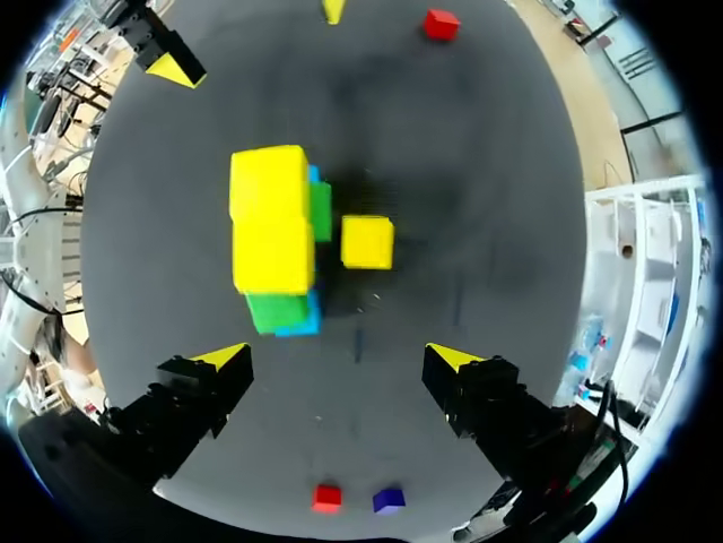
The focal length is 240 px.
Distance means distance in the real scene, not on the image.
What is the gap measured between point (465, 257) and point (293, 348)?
0.16m

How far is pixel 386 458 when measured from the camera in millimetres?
196

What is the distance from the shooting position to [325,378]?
0.19 meters

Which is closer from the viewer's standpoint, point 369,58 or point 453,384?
point 453,384

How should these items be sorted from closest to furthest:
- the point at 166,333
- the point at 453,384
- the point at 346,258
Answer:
the point at 453,384
the point at 346,258
the point at 166,333

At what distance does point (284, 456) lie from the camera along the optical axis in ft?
0.63

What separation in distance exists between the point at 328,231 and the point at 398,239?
0.237 feet

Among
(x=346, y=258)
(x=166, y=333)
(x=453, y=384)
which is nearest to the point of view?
(x=453, y=384)

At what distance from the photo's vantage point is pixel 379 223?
0.15m

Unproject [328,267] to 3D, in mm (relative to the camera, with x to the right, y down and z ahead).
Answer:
(-13, 3, 180)

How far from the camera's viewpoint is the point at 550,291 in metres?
0.18

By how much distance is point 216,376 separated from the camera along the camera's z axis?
2.61 inches

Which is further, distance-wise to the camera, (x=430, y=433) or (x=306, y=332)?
(x=430, y=433)

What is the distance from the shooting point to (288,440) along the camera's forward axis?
0.628 ft

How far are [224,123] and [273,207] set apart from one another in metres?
0.15

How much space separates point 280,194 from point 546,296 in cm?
26.4

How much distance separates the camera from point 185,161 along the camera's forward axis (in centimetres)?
17.1

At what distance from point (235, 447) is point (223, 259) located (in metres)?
0.22

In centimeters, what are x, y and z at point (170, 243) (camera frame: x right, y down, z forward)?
(-16.2, -1.8, 17.6)

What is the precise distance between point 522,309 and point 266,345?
0.24 meters

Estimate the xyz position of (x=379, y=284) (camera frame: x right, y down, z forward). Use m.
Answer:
(0.025, 0.016, 0.182)

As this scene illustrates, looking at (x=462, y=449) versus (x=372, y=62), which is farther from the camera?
(x=462, y=449)

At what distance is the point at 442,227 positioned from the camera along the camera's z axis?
0.588ft
